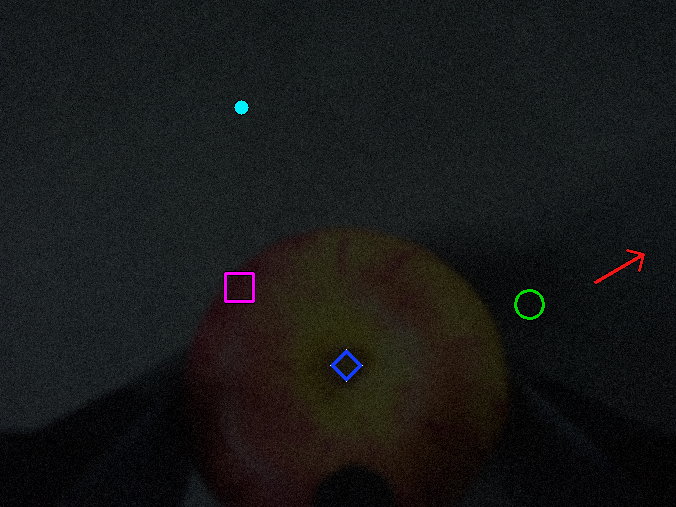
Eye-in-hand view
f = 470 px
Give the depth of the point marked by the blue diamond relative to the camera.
~8.7 cm

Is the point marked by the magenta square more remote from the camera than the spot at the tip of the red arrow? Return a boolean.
false

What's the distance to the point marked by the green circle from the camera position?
~15.6 cm

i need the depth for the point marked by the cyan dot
~17.1 cm

